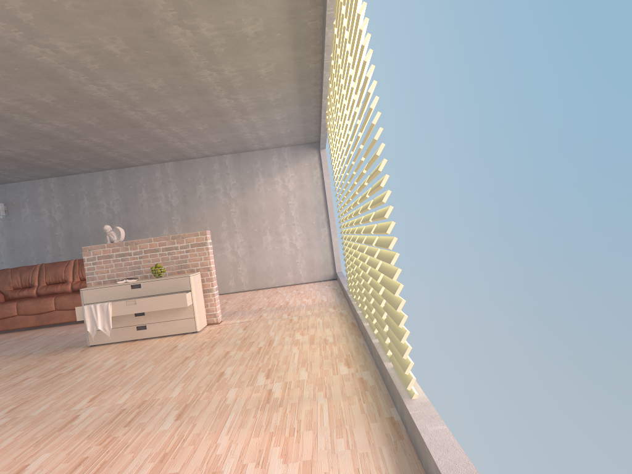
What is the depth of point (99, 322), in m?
5.426
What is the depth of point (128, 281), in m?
5.826
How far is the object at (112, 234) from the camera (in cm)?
621.8
